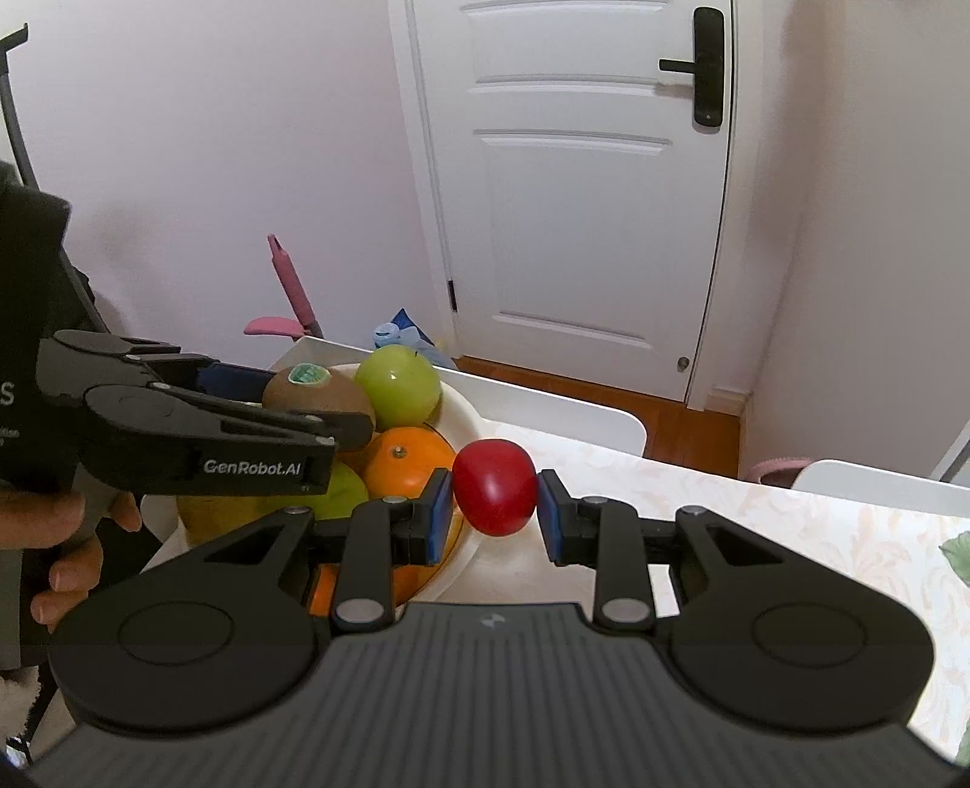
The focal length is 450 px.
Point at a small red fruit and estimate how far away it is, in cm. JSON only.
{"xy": [493, 474], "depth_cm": 12.7}
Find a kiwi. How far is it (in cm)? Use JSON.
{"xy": [304, 387], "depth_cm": 19.4}
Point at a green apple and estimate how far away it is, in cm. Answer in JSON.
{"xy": [402, 384], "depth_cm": 24.4}
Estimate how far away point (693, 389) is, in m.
1.223
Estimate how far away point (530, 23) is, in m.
0.770
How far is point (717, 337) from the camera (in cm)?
108.5
